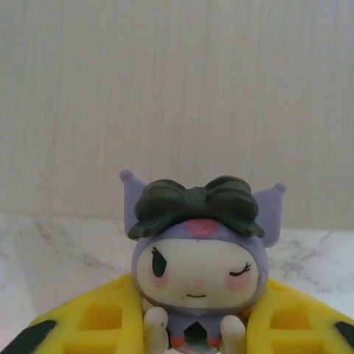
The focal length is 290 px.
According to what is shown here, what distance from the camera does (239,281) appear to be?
0.065 metres

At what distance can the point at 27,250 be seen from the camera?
0.181 m

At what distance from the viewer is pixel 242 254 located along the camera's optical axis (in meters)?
0.066

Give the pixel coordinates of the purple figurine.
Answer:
(201, 247)

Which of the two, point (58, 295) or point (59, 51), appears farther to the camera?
point (58, 295)

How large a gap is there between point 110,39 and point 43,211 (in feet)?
0.240

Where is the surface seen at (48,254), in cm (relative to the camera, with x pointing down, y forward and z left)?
(4.7, 18.1, 7.8)

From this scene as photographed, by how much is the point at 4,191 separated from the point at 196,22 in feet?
0.332

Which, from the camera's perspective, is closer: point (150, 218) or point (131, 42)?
point (150, 218)

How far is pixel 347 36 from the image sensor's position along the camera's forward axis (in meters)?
0.116

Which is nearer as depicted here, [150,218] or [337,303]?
[150,218]

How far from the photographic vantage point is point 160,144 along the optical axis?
0.382 ft

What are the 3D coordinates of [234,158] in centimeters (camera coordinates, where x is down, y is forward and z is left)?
(-0.7, 11.6, -2.3)

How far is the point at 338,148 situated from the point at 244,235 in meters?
0.074

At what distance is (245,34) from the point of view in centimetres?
11.6

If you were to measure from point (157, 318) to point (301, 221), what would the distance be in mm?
77

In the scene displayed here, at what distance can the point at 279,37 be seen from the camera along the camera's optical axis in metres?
0.116

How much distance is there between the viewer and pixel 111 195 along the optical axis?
117 mm
